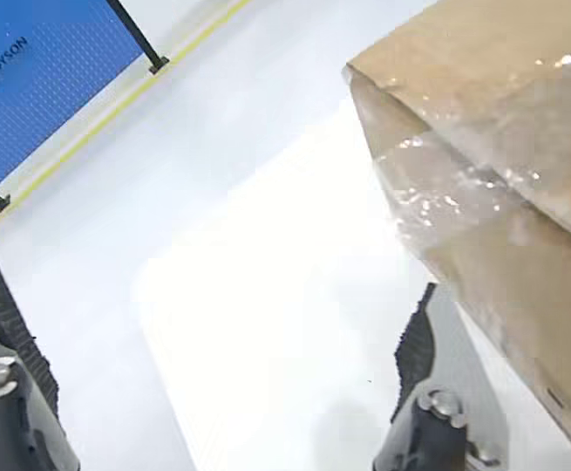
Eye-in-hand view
The spot at pixel column 98, row 189 and the table located at column 273, row 323: which is further from the camera? the spot at pixel column 98, row 189
Find the distance between the spot at pixel column 167, row 445 and the camera. approximately 107 cm
Pick the farther one: the spot at pixel column 91, row 194 or the spot at pixel column 108, row 26. the spot at pixel column 108, row 26
If you measured from the camera, would the spot at pixel column 344, row 234 or the spot at pixel column 79, row 115 be closer? the spot at pixel column 344, row 234
